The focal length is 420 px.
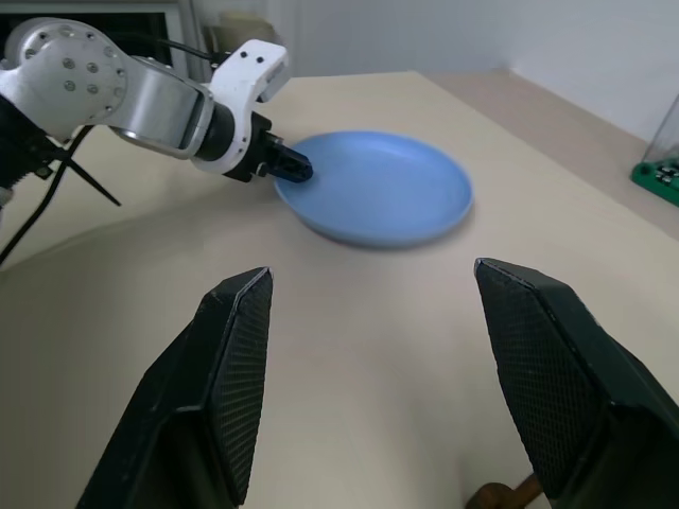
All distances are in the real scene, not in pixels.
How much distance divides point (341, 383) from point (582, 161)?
1.483 ft

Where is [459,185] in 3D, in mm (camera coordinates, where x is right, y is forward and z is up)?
(123, 413, 67)

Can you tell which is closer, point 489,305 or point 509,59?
point 489,305

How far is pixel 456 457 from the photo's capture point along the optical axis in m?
0.235

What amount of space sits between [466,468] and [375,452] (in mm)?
51

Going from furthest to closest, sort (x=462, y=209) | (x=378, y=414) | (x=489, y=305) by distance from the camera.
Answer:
(x=462, y=209)
(x=378, y=414)
(x=489, y=305)

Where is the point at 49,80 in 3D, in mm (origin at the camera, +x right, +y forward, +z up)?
(-164, 239, 99)

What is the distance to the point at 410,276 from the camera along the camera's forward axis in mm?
339

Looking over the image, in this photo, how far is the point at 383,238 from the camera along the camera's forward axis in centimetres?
35.3

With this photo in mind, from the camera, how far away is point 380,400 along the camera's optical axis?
0.257 meters

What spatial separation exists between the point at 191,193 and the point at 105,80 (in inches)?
5.79

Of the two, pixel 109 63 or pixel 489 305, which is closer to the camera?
pixel 489 305

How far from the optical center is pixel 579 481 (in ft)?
0.206

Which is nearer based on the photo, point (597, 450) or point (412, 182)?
point (597, 450)

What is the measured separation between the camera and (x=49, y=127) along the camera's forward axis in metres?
0.251

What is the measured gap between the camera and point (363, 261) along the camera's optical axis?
0.348m

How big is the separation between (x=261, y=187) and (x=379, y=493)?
28.9 centimetres

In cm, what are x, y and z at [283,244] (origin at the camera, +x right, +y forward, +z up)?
(-4.3, 35.5, 0.7)

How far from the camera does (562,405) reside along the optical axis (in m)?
0.065

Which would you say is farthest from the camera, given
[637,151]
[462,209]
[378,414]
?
[637,151]

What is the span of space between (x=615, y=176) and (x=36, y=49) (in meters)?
0.577

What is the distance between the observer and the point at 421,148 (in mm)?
451
